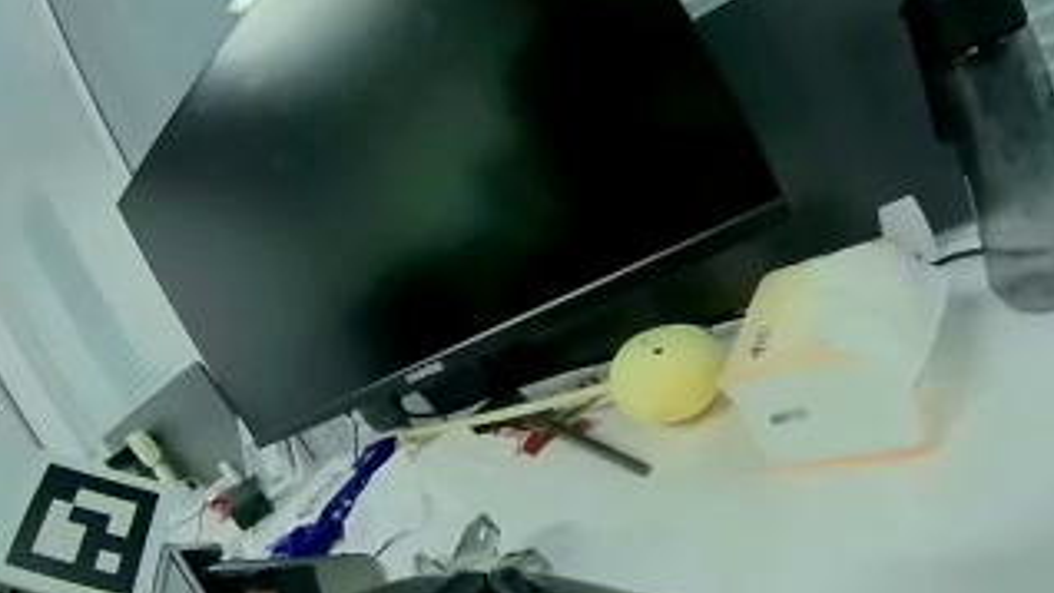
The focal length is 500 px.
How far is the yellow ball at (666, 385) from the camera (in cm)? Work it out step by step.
True size ≈ 7.1 cm
Edges: (666, 326), (666, 425)
Size in the image = 425 − 326 = 99 px
Distance from the camera = focal length × true size / size in the image = 500 × 7.1 / 99 = 35.9 cm
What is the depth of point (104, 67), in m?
0.675
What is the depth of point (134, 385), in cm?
115.0
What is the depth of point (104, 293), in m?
1.031
